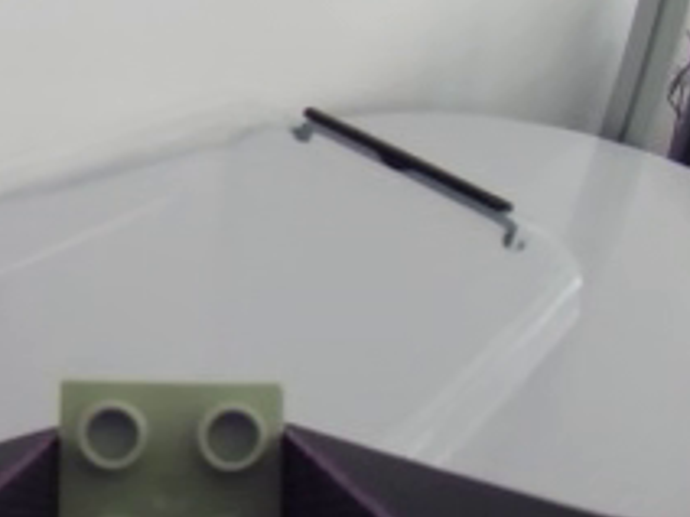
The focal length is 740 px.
### How far is the olive-green duplo brick near column 174, row 492 away from the spot at column 21, row 291?
41.3cm

### i need the depth for the olive-green duplo brick near column 174, row 492
9.5cm

### Along the viewing direction, how far away is the spot at column 310, row 339?
48.1cm

### How distant is the spot at column 262, row 238 from the spot at column 538, row 199?
30.7cm

### Along the viewing direction, how far away is the spot at column 219, row 294?
50.5cm

### Kindly provide the distance between the spot at column 219, row 294 and the spot at column 688, row 219.
55.0cm

